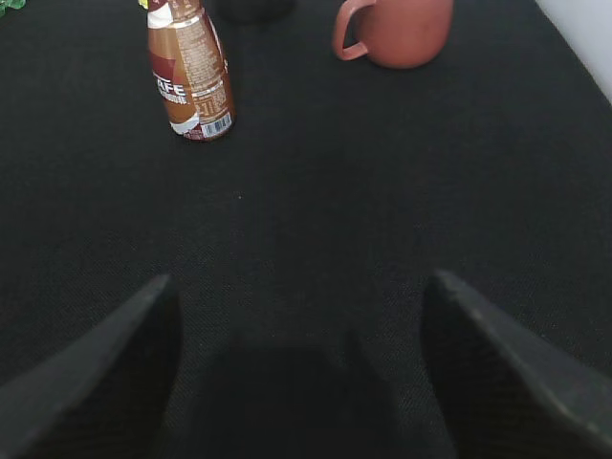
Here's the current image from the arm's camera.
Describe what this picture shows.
A wrist-camera view of a black surface with a brown labelled bottle, a reddish mug and a few partly cut-off items along the top edge, and blurry dark gripper fingers at the bottom.

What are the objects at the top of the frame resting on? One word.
Table

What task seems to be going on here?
The gripper looks empty and may be about to pick up one of the items on the table, but the exact task isn't clear.

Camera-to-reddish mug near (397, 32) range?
33cm.

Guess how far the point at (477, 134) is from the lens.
31cm.

